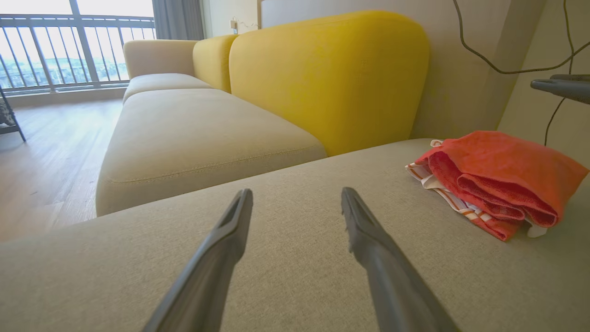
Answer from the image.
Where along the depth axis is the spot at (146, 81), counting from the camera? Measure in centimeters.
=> 163.3cm
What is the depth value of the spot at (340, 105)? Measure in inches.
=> 25.1in
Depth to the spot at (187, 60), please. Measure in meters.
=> 2.320m
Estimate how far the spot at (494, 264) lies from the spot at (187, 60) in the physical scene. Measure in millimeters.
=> 2725mm
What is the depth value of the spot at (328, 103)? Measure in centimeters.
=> 67.0cm
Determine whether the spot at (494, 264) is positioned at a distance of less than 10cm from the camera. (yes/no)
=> no
